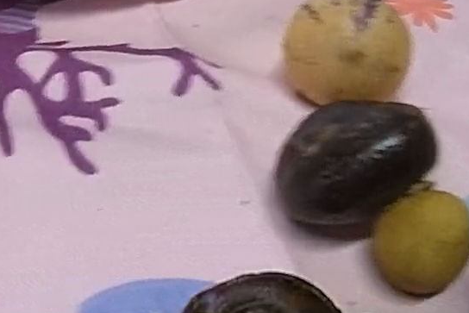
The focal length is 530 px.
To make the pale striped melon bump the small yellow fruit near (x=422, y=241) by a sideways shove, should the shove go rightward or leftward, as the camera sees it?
rightward
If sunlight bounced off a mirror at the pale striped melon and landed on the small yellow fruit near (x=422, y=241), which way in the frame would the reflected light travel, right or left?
right
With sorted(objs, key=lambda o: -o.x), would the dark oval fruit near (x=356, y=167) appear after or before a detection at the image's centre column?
before
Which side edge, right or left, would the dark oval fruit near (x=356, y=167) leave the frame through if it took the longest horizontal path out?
left
